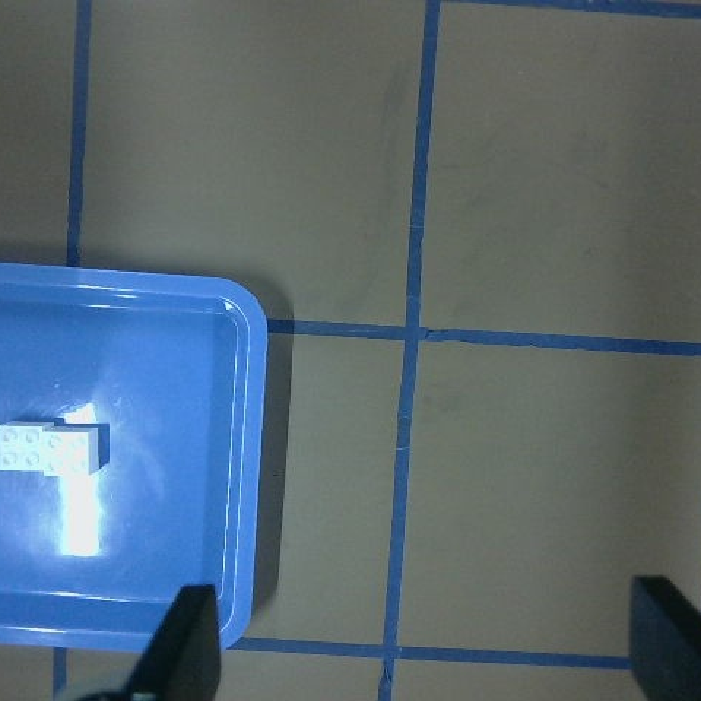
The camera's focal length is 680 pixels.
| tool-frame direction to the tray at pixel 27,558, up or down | down |
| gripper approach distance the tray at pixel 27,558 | 33 centimetres |
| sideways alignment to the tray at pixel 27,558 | 27 centimetres left |
